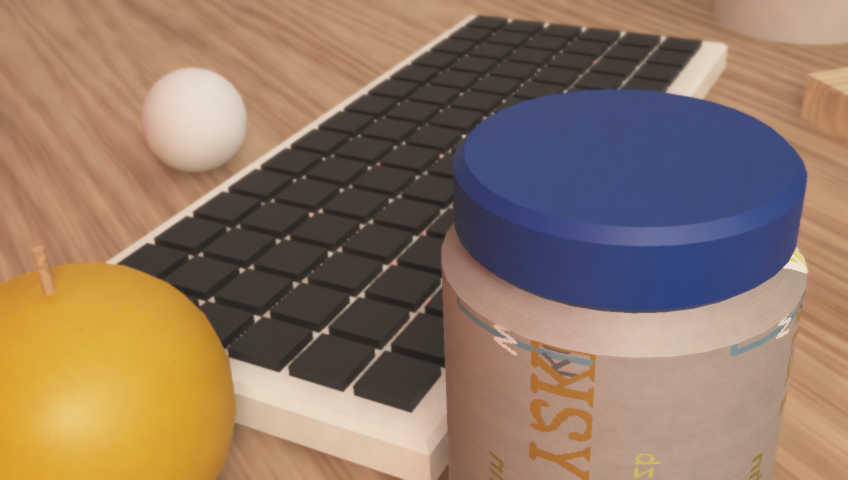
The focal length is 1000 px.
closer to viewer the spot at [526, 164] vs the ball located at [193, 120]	spot at [526, 164]
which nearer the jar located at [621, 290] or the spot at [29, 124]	jar located at [621, 290]
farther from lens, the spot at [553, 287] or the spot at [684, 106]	spot at [684, 106]
